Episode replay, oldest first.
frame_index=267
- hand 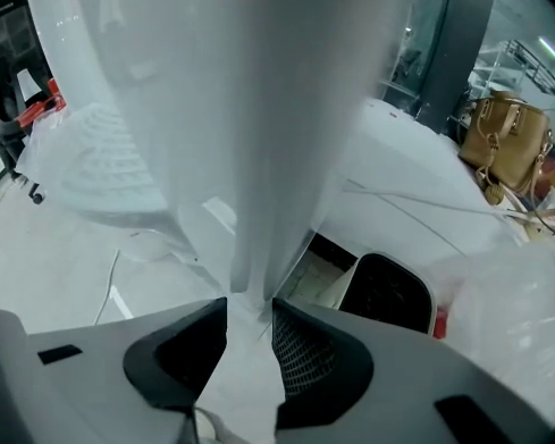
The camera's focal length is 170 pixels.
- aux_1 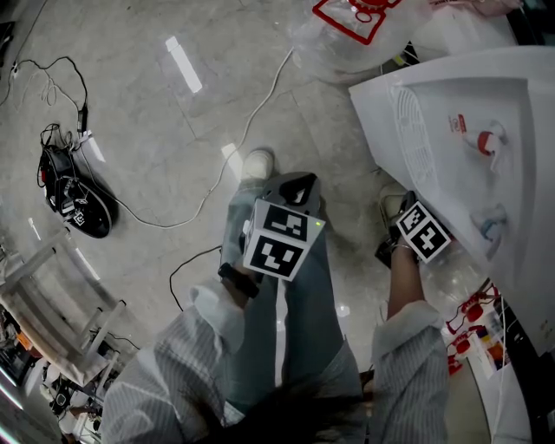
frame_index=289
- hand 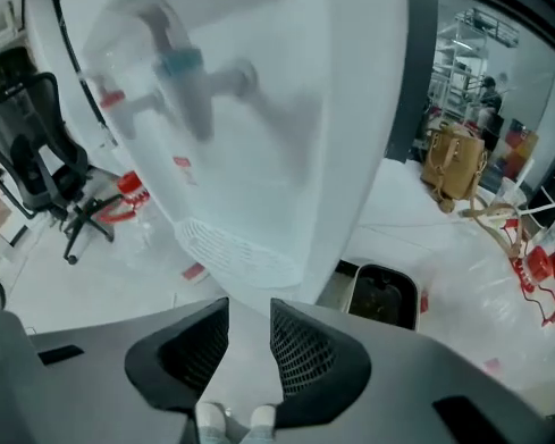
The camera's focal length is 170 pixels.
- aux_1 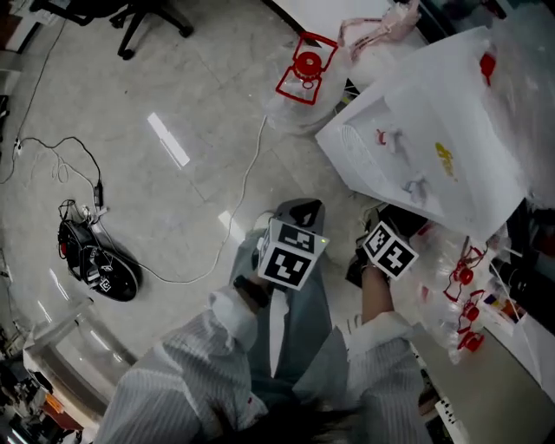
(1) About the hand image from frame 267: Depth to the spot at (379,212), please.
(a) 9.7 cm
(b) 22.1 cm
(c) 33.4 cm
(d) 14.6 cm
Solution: c
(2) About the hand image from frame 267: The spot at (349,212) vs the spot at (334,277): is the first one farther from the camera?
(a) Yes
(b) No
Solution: b
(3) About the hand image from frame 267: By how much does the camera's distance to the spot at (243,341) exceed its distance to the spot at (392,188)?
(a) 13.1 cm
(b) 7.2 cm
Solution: b
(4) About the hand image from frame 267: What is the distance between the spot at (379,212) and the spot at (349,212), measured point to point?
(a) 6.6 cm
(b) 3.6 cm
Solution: a
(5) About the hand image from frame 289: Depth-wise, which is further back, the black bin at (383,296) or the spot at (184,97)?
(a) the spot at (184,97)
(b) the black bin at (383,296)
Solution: b
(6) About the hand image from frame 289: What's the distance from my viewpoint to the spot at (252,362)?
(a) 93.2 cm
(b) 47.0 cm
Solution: b
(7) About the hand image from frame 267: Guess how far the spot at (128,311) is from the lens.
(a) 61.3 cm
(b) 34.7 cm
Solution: b
